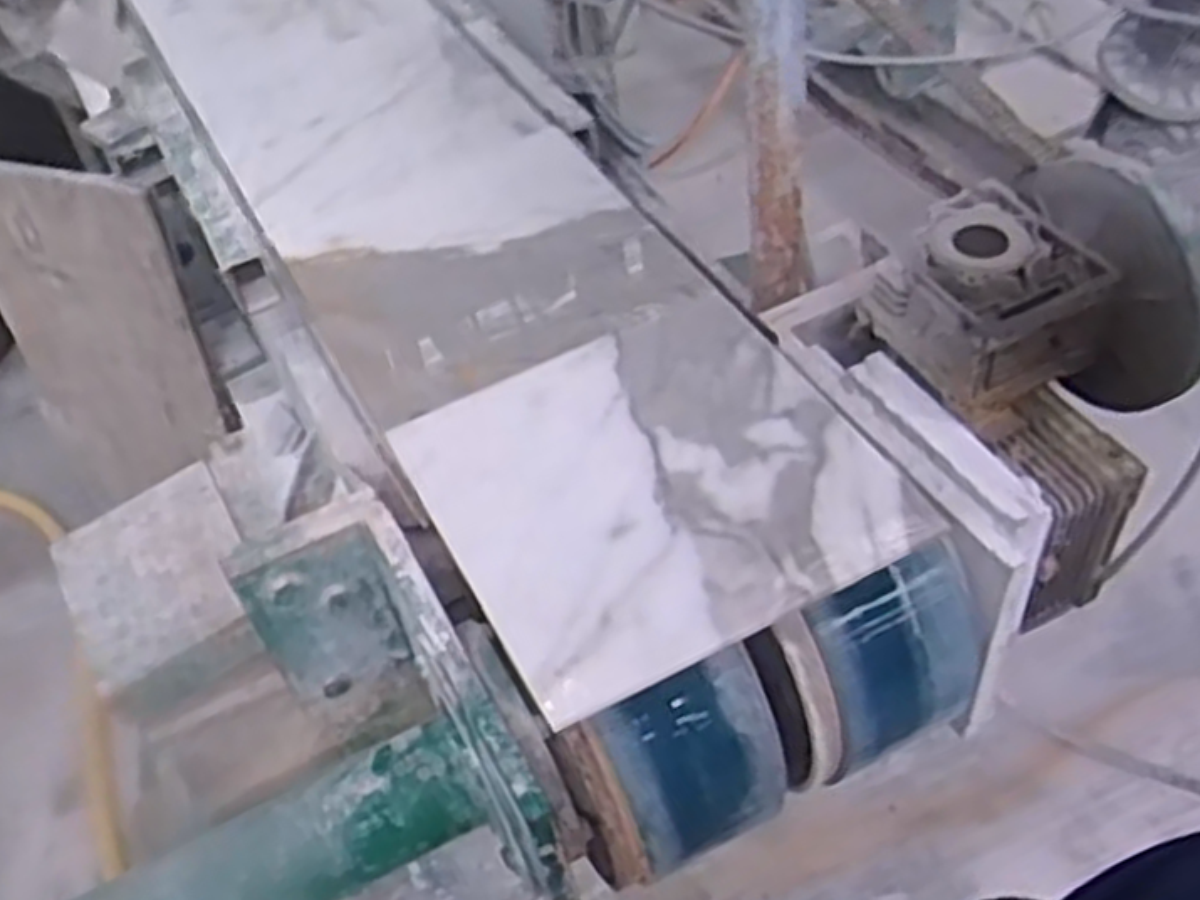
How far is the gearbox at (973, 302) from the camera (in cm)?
89.4
